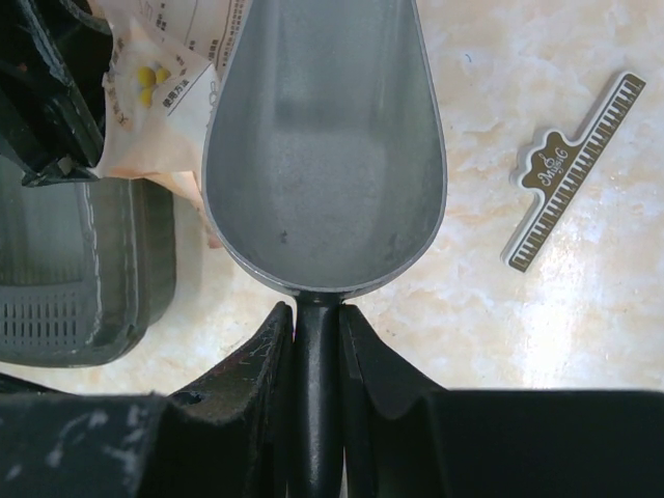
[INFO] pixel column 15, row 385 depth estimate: 49.6 cm
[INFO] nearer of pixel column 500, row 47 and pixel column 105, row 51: Pixel column 105, row 51
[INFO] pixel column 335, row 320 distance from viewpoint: 13.7 cm
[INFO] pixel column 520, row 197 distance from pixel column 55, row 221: 43.4 cm
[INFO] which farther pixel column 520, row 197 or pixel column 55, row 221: Pixel column 55, row 221
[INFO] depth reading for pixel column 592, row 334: 31.9 cm
